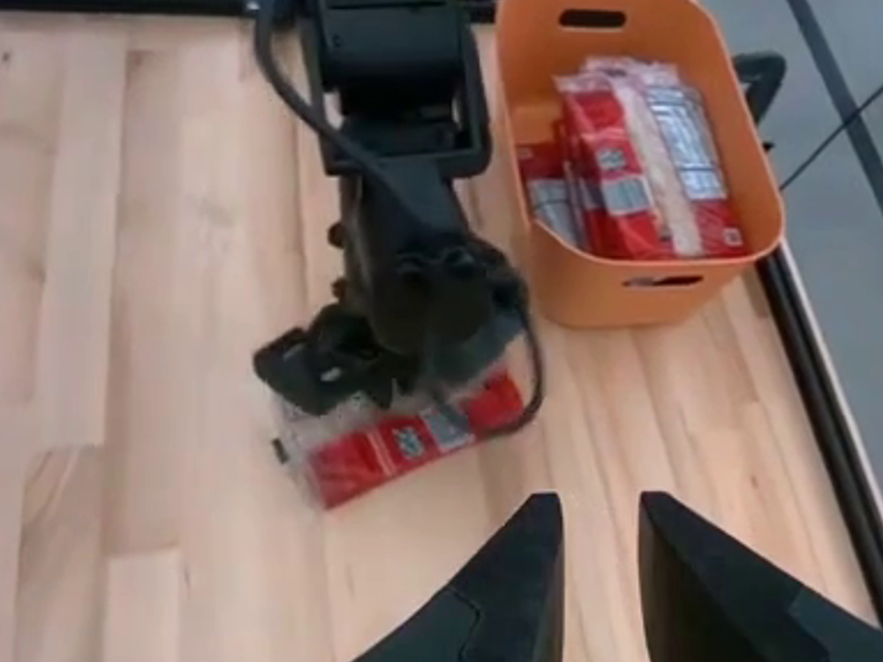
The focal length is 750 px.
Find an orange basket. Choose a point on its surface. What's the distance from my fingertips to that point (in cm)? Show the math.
Where the fingertips would meet: at (608, 520), depth ~ 10.9 cm
Orange basket: at (565, 21), depth ~ 64.4 cm
Forward = object depth - fingertip depth = 64.4 - 10.9 = 53.5 cm
Right of the fingertips ~ 1.6 cm
Down from the fingertips ~ -34.0 cm
Total distance = sqrt(forward**2 + right**2 + down**2) = sqrt(53.5**2 + 1.6**2 + (-34.0)**2) = 63.4 cm
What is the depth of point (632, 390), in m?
0.601
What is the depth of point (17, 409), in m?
0.508
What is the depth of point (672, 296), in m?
0.567
